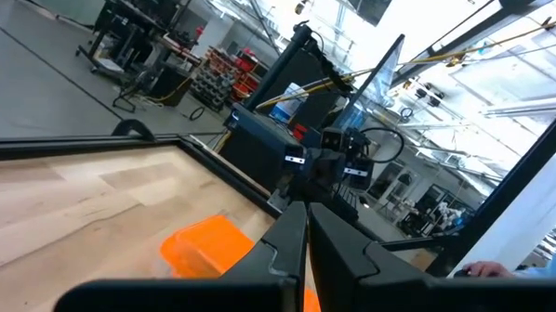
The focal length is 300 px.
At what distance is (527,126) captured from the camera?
10.950ft

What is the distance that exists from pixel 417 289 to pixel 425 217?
396.4cm

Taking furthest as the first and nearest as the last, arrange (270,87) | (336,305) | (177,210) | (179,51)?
(179,51), (270,87), (177,210), (336,305)

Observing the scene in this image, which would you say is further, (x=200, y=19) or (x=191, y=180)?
(x=200, y=19)

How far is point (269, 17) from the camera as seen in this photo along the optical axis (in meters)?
3.803

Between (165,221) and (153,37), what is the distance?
3055mm

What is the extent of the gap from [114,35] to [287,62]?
8.364 feet

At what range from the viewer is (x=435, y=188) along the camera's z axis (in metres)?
3.625

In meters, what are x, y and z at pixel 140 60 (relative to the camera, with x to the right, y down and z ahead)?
(-1.390, -0.965, 3.061)

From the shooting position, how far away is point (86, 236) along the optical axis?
31.6cm

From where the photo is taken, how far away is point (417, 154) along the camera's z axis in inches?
146.43

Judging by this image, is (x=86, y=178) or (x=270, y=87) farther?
(x=270, y=87)

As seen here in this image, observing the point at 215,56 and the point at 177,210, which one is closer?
the point at 177,210

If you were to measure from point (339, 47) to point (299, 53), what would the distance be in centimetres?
305.9

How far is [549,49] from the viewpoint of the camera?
2651 millimetres

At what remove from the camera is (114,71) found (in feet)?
9.517

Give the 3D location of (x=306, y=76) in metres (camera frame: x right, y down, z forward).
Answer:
(0.103, -0.288, 1.100)

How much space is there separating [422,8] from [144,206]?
346.4cm

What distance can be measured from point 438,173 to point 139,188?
3.865 m

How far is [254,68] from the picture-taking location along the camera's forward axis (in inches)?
142.97

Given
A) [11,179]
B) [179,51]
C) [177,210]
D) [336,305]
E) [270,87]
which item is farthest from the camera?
[179,51]

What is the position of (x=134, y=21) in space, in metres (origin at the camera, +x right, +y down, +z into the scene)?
(-1.343, -1.256, 2.825)

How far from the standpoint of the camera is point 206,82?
3.659 metres
